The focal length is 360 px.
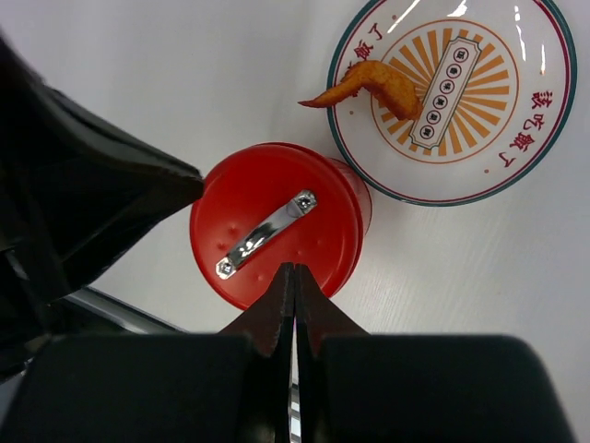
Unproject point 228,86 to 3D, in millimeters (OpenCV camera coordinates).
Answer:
(-74, -146, 377)

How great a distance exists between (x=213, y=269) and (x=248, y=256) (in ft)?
0.11

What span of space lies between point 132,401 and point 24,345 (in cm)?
11.4

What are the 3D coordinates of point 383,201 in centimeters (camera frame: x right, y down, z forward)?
(8.3, -2.3, 35.3)

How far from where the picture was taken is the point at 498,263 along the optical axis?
0.33m

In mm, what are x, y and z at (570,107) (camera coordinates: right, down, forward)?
(218, -94, 286)

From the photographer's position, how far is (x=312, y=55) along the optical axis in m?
0.35

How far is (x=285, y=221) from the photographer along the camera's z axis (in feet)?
0.65

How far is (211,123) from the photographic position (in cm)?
38.8

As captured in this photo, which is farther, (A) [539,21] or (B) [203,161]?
(B) [203,161]

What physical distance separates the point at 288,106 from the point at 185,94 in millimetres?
118

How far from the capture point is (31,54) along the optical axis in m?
0.43

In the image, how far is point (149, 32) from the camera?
1.286ft

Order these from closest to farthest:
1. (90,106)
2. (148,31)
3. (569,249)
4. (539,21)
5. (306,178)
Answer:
(306,178), (539,21), (569,249), (148,31), (90,106)

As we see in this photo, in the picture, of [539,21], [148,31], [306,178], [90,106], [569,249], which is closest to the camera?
[306,178]

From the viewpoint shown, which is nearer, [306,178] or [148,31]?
[306,178]

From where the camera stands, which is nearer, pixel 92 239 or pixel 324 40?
pixel 92 239

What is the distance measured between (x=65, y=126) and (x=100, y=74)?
1.269 ft

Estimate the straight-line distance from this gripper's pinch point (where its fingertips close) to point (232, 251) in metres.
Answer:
0.07

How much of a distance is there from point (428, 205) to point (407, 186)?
1.01 inches

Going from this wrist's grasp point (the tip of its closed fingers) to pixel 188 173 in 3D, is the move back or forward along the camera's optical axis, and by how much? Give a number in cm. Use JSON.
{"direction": "forward", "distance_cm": 2.2}

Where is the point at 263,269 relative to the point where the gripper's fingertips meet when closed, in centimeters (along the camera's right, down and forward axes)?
(-2.0, 0.7, 6.8)

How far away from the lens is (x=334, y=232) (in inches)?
8.09

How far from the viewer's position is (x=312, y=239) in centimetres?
20.8

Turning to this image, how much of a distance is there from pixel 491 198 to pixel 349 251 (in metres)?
0.19

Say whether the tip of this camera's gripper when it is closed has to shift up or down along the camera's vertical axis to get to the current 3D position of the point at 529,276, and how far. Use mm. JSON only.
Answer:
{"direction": "down", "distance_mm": 27}

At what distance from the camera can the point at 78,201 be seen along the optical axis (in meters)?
0.13
